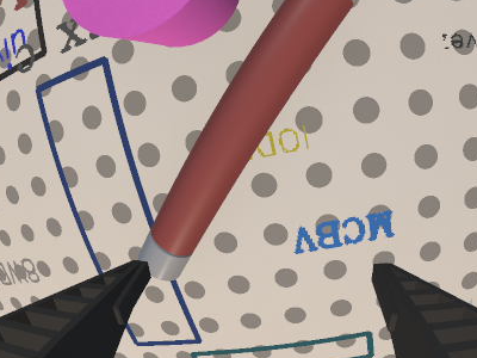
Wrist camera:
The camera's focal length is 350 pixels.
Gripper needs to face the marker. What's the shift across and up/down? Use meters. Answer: Move the gripper 0.003 m left and 0.049 m up.
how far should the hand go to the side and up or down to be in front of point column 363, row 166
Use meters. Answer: Jog 0.037 m right and 0.031 m up.
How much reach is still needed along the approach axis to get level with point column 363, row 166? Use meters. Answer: Around 0.022 m forward.
